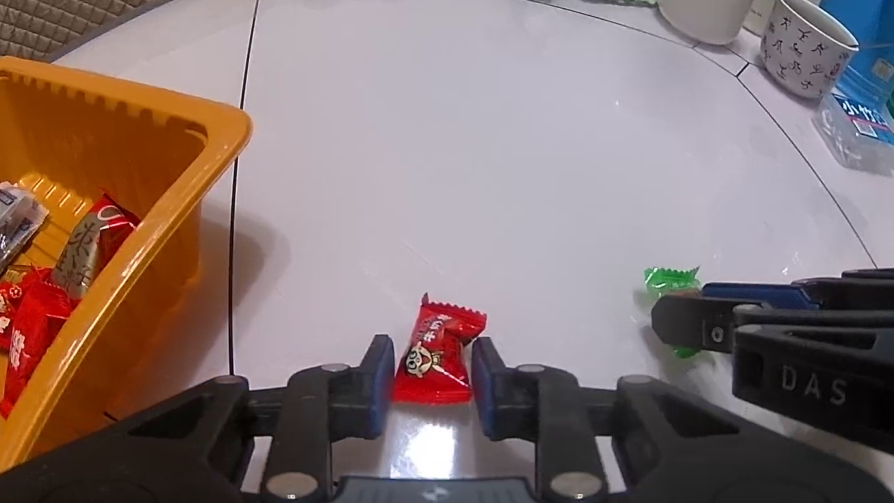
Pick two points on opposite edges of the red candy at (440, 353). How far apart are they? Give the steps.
Real size ≈ 3.6 cm
Edges: (430, 404), (450, 304)
Apparent size = √((450 − 430)² + (404 − 304)²) = 102 px
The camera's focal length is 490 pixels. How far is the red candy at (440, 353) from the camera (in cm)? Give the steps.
Depth = focal length × real size / apparent size = 490 × 3.6 / 102 = 17.3 cm
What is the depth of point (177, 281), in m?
0.169
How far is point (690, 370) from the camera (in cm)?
17.7
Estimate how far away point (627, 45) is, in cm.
33.2
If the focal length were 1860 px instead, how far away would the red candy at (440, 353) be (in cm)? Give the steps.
Depth = focal length × real size / apparent size = 1860 × 3.6 / 102 = 65.6 cm
